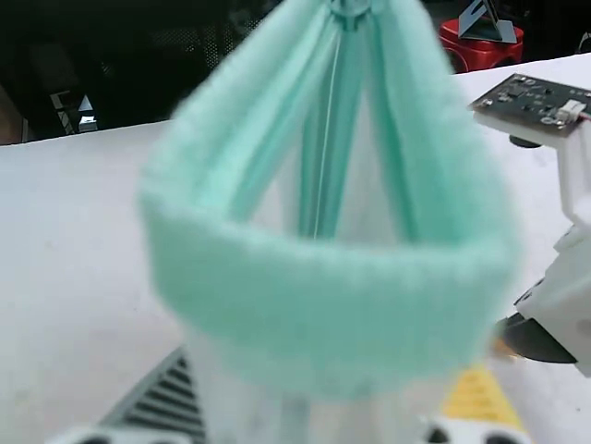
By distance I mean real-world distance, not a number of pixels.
The direct distance between the spot at (72, 410) and the spot at (139, 256) works out to 0.113 m.
From the lens, the spot at (139, 256) is about 0.312 m away.
In camera coordinates, the spot at (527, 374) has a depth of 0.246 m.
In this image, the depth of the spot at (56, 210) is roughly 0.350 m.
Seen from the camera, the spot at (57, 148) lies at a depth of 0.417 m.
In camera coordinates, the spot at (95, 349) has a depth of 0.258 m.
The segment joining the spot at (527, 374) and the spot at (95, 349) has a length of 0.260 m.
Subtracting the depth of the spot at (72, 410) from that of the spot at (105, 292) gives 0.058 m.
